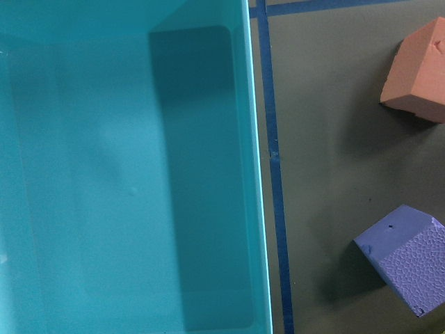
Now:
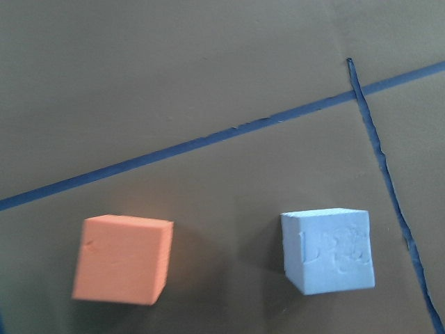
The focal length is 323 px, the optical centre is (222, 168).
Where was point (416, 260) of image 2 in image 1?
out of view
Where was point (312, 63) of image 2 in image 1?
out of view
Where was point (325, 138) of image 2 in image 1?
out of view
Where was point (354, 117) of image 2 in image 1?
out of view
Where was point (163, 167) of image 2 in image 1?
out of view
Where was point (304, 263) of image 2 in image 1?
out of view
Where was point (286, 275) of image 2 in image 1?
out of view
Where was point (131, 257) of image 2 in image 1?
out of view
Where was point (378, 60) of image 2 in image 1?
out of view
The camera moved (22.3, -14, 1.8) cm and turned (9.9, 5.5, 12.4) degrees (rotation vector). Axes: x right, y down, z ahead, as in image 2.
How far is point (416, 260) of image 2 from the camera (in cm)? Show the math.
In image 1: out of view, so can't triangulate
Depth by eye ≈ 32.2 cm
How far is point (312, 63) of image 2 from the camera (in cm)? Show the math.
In image 1: out of view, so can't triangulate
Depth by eye ≈ 33.2 cm
